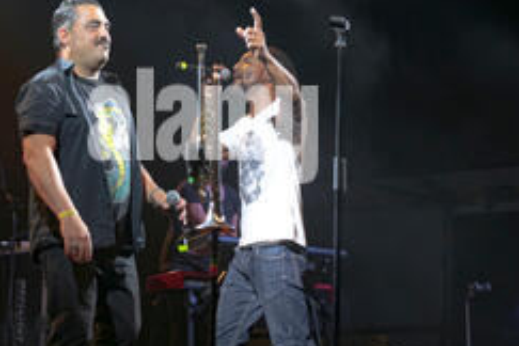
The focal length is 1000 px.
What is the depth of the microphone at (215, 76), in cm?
476.6
